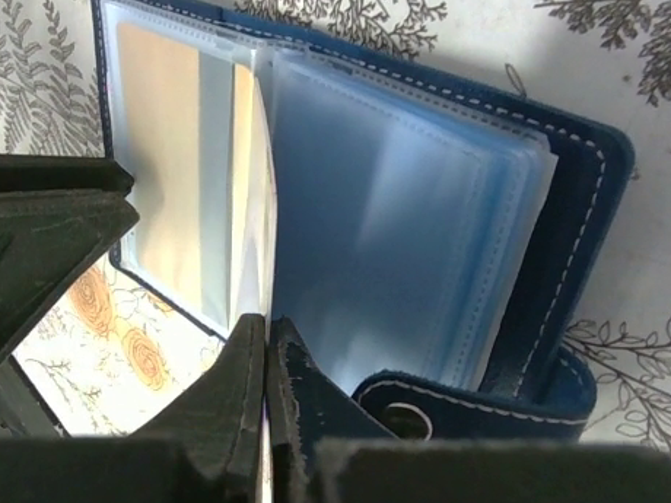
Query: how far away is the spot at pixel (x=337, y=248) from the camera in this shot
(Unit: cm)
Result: 15.0 centimetres
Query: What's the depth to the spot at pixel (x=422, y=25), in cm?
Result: 12.8 centimetres
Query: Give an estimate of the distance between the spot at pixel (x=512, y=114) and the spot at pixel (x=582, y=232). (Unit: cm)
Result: 2.5 centimetres
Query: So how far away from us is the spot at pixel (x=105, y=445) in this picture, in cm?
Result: 3.3 centimetres
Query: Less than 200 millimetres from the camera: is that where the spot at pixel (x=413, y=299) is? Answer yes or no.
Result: yes
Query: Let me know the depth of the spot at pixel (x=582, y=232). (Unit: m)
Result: 0.118 metres
